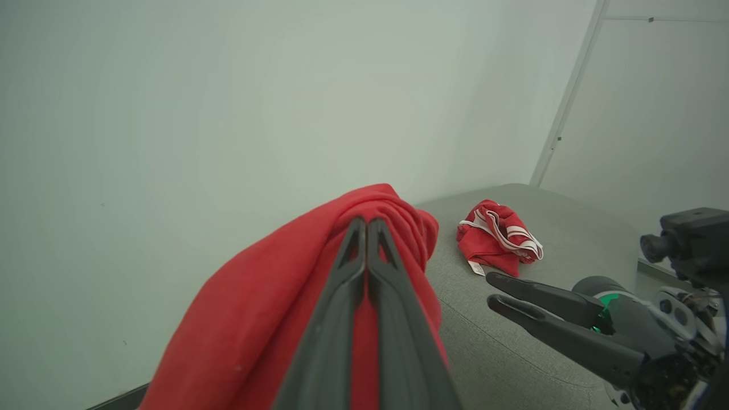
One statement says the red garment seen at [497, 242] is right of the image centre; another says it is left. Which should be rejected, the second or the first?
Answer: the second
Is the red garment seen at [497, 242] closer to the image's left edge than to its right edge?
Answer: no
